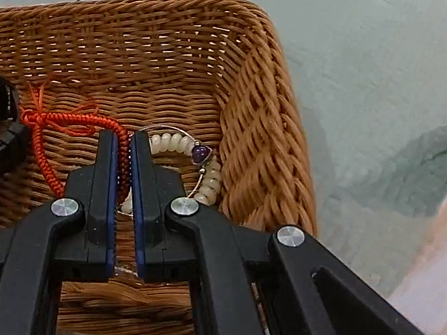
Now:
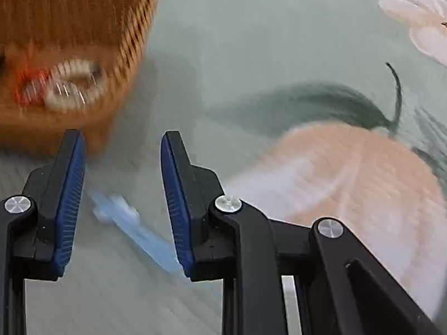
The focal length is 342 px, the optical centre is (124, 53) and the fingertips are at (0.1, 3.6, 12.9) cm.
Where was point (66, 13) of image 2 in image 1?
[119, 38]
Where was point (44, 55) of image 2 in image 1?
[90, 104]
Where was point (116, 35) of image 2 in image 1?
[204, 75]
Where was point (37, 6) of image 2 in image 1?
[71, 26]
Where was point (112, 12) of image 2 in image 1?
[194, 37]
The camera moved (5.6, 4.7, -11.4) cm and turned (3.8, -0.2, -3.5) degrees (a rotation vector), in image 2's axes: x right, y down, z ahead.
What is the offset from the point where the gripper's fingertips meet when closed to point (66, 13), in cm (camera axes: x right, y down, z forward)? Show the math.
Match in image 1: (119, 38)
Lens distortion: small
Corrected for the turn = (119, 38) rotated by (-3.8, 0.2, 3.5) degrees = (120, 60)
Parallax in x = 120 − 66 = 54 px
Pixels from centre = 120 − 124 = -4 px
Depth = (focal length × move right − pixels from centre × move ahead) / parallax = (342 × 5.6 − (-4) × (-11.4)) / 54 = (1915.2 − 45.6) / 54 = 1869.6 / 54 = 34.6 cm
Right of the camera = (x − centre x) × depth / focal length = (66 − 124) × 34.6 / 342 = -5.9 cm
Down from the camera = (y − centre y) × depth / focal length = (13 − 53) × 34.6 / 342 = -4.0 cm
Offset = (right, down, depth) − fingertips = (-5.9, -4.0, 34.6) − (0.1, 3.6, 12.9) = (-6.0, -7.6, 21.7) cm
Would closing now pinch that exact spot? no
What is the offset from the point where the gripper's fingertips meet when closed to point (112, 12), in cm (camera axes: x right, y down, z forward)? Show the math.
Match in image 1: (194, 37)
Lens distortion: small
Corrected for the turn = (194, 37) rotated by (-3.8, 0.2, 3.5) degrees = (195, 64)
Parallax in x = 195 − 112 = 83 px
Pixels from centre = 195 − 124 = 71 px
Depth = (focal length × move right − pixels from centre × move ahead) / parallax = (342 × 5.6 − 71 × (-11.4)) / 83 = (1915.2 − (-809.4)) / 83 = 2724.6 / 83 = 32.8 cm
Right of the camera = (x − centre x) × depth / focal length = (112 − 124) × 32.8 / 342 = -1.2 cm
Down from the camera = (y − centre y) × depth / focal length = (12 − 53) × 32.8 / 342 = -3.9 cm
Offset = (right, down, depth) − fingertips = (-1.2, -3.9, 32.8) − (0.1, 3.6, 12.9) = (-1.3, -7.5, 19.9) cm
Would closing now pinch that exact spot? no
